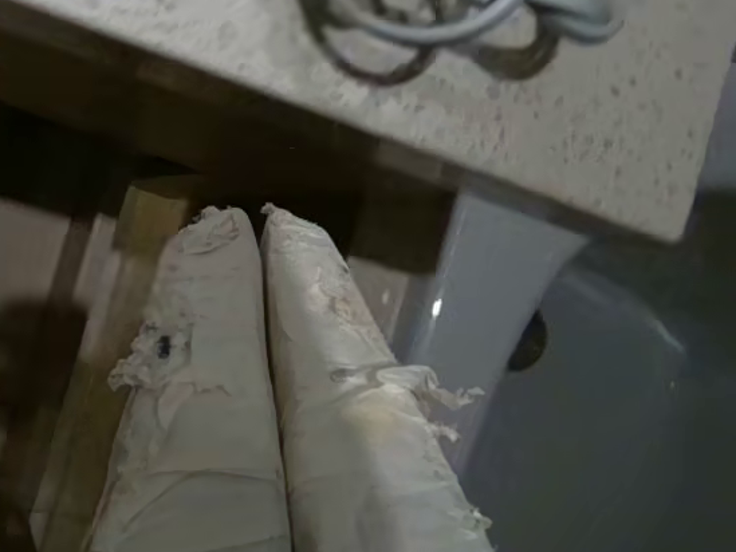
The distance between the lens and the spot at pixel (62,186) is 73.5 centimeters.
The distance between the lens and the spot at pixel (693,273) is 99.5 centimeters.
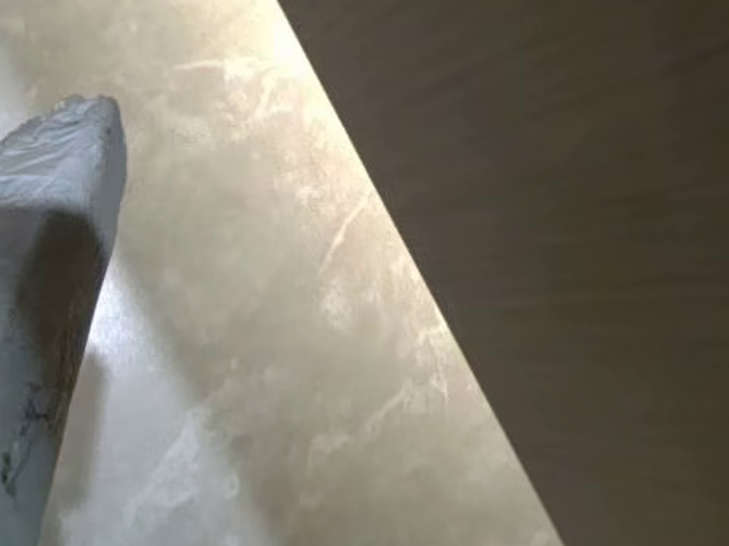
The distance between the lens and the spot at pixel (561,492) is 40.1 centimeters.
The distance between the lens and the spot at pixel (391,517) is 61.5 centimeters.
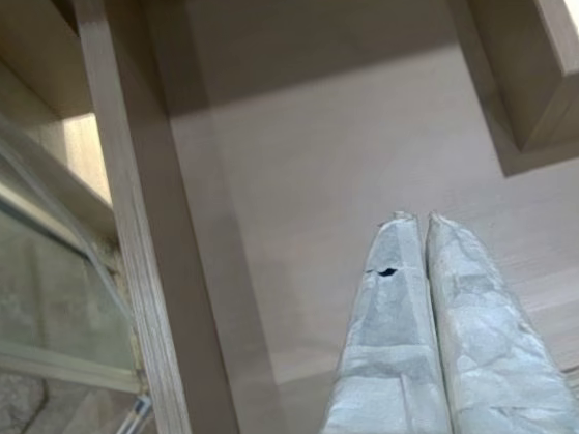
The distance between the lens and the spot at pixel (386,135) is 50.2 centimeters.
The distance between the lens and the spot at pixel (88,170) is 60.9 centimeters.
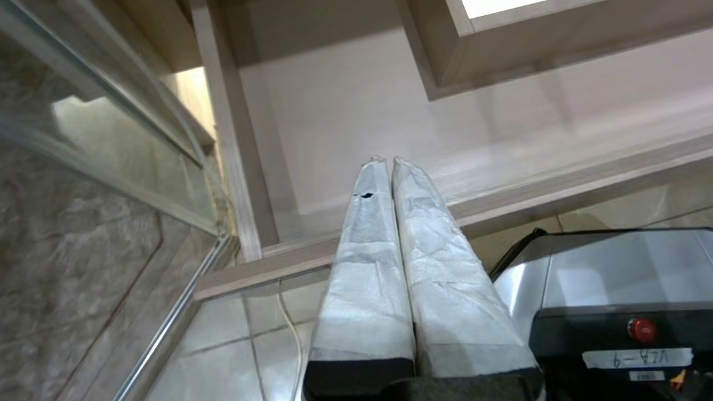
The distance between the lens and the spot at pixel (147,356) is 69.0 centimeters.
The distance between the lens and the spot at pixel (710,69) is 57.9 centimeters.
